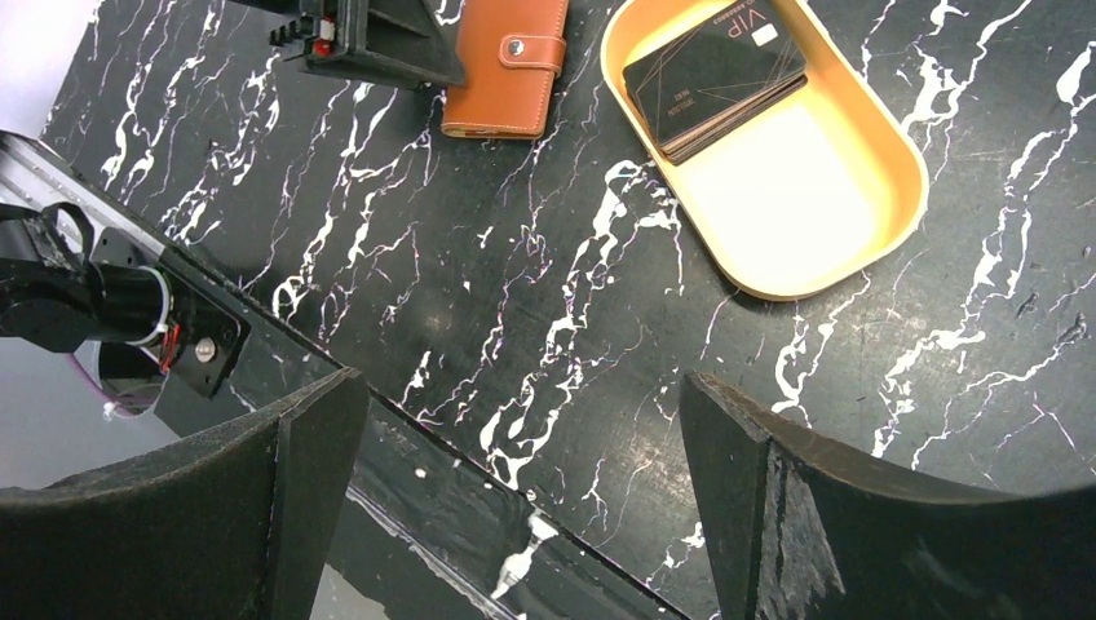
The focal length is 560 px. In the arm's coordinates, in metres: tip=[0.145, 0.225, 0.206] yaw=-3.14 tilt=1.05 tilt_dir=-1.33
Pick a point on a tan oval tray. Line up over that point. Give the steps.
Tan oval tray: pixel (804, 193)
Where the gripper would land: (655, 384)
Offset right in the image: about 0.086 m
Offset up in the image: about 0.103 m
Image right, in the arm's axes = (cos(yaw), sin(yaw)) = (cos(-3.14), sin(-3.14)) = (-1.000, -0.002)
Image up, in the arm's axes = (-sin(yaw), cos(yaw)) = (0.002, -1.000)
Move = offset right * image right + offset up * image up = 0.086 * (-1.000, -0.002) + 0.103 * (0.002, -1.000) = (-0.086, -0.103) m
Target = tip + move = (0.145, 0.225) + (-0.086, -0.103) = (0.059, 0.122) m
Distance to move = sqrt((-0.086)^2 + (-0.103)^2) = 0.134 m
Lined up before moving (within 0.02 m)? 0.134 >= 0.02, so no
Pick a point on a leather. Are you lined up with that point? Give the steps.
Leather: pixel (496, 109)
Where the gripper would land: (655, 384)
Offset right in the image: about -0.091 m
Offset up in the image: about 0.175 m
Image right, in the arm's axes = (cos(yaw), sin(yaw)) = (cos(-3.14), sin(-3.14)) = (-1.000, -0.002)
Image up, in the arm's axes = (-sin(yaw), cos(yaw)) = (0.002, -1.000)
Move = offset right * image right + offset up * image up = -0.091 * (-1.000, -0.002) + 0.175 * (0.002, -1.000) = (0.091, -0.175) m
Target = tip + move = (0.145, 0.225) + (0.091, -0.175) = (0.236, 0.050) m
Distance to move = sqrt(0.091^2 + (-0.175)^2) = 0.197 m
Lined up (within 0.02 m)? 0.197 >= 0.02, so no
